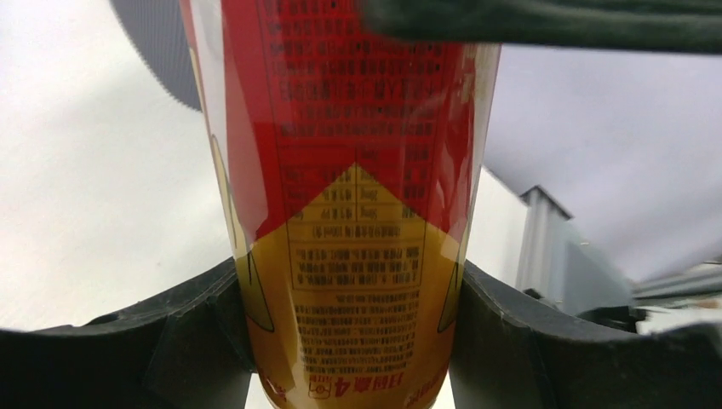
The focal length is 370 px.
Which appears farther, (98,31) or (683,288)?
(683,288)

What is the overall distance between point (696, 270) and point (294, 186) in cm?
80.9

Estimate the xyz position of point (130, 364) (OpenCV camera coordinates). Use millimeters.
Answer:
(-37, 25, 58)

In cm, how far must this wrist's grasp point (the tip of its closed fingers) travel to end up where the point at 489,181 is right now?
49.7

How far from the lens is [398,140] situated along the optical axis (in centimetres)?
7.1

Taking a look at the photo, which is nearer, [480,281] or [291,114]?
[291,114]

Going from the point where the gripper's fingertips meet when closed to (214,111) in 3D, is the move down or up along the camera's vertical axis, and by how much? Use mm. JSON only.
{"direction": "up", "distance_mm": 36}

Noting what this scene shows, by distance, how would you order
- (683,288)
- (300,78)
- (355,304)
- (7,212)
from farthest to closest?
(683,288) → (7,212) → (355,304) → (300,78)

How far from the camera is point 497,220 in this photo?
565 millimetres

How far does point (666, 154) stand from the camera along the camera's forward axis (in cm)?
54.6

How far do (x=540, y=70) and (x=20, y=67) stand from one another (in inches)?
23.25

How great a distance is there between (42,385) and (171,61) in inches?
14.37

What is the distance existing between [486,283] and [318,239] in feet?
0.160

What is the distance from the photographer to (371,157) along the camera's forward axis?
72mm

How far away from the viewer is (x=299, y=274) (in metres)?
0.083

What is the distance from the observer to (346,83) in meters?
0.066

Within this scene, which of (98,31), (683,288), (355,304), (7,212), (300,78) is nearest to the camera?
(300,78)

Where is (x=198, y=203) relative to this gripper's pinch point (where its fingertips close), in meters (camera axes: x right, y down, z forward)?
(-0.150, -0.022, 0.191)

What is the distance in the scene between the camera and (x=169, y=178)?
336 mm

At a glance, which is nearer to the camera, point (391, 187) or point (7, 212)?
point (391, 187)

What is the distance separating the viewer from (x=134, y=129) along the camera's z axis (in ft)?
1.105

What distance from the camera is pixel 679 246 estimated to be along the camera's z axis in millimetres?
637

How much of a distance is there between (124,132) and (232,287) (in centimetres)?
30.9

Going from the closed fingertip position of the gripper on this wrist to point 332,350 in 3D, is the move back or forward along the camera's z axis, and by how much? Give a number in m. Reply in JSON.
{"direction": "back", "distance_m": 0.058}

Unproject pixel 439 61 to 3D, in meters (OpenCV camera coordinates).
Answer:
(0.013, -0.026, 0.066)

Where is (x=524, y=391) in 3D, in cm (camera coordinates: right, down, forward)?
(2.7, 3.1, 6.3)
